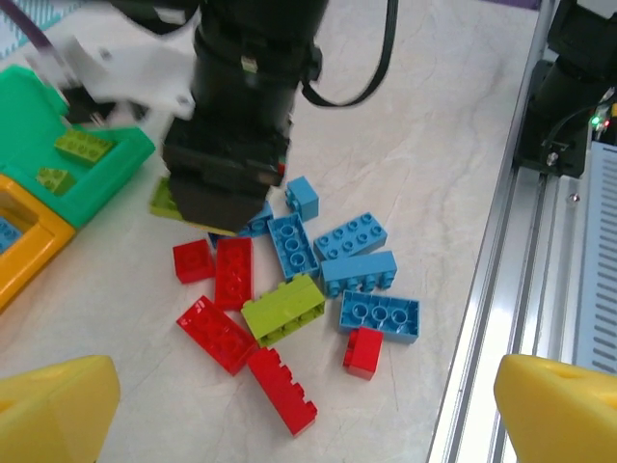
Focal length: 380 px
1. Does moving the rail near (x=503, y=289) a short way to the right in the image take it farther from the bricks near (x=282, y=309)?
Yes.
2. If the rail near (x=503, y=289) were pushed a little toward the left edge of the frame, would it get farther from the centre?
No.
